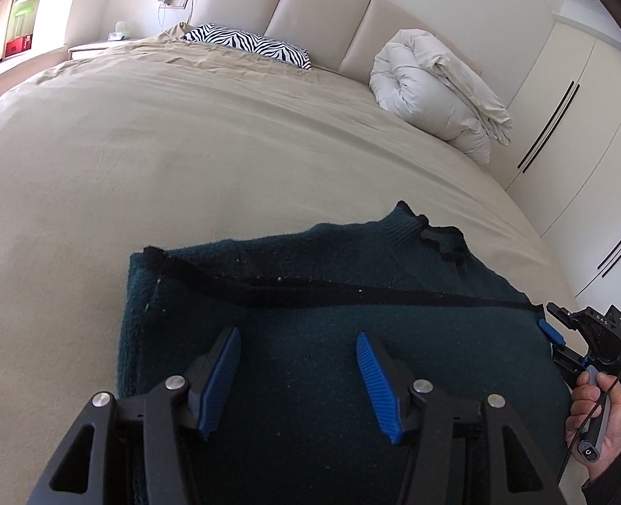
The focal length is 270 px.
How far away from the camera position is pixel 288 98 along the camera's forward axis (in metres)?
0.51

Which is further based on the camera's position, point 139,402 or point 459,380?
point 459,380

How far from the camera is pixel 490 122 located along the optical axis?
36.74 inches

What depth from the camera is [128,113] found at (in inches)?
8.96

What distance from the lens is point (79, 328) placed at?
0.281 feet

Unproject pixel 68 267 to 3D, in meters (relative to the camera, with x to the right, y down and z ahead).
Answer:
(-0.131, 0.007, 0.100)

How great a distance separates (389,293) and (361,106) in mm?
834

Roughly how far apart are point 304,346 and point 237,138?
243 millimetres

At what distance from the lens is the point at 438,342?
144mm

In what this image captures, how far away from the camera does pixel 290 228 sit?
7.83 inches

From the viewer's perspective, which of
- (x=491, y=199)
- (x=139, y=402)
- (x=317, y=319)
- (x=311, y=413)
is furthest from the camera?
(x=491, y=199)

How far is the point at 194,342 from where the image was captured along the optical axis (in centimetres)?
9.9

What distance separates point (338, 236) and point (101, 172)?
19.0 cm

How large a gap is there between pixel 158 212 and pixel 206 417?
13.9 centimetres

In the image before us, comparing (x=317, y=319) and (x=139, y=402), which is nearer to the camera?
(x=139, y=402)

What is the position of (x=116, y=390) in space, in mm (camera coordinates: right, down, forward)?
(-81, 58, 78)

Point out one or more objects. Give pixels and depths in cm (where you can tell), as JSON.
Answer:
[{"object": "padded headboard", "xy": [323, 11]}, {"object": "zebra-print pillow", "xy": [249, 46], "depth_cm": 96.2}, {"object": "dark teal knit sweater", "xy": [297, 311], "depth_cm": 12.9}, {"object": "beige bed", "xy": [166, 159], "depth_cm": 19.5}, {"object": "rolled white duvet", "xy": [440, 89], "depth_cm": 86.2}]

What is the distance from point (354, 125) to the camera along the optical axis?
0.54 m
